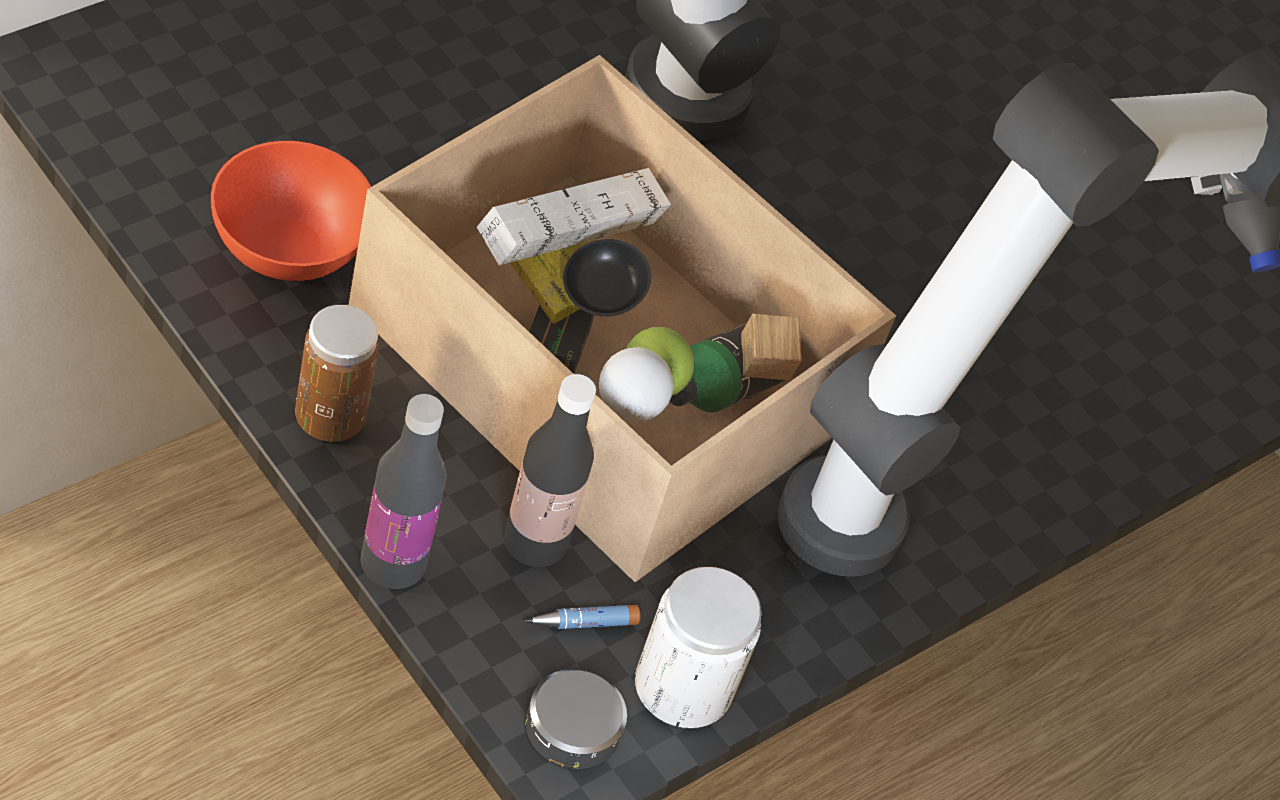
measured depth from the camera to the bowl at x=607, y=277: 256 centimetres.
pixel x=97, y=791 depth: 319 centimetres.
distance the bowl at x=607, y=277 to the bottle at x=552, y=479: 28 centimetres.
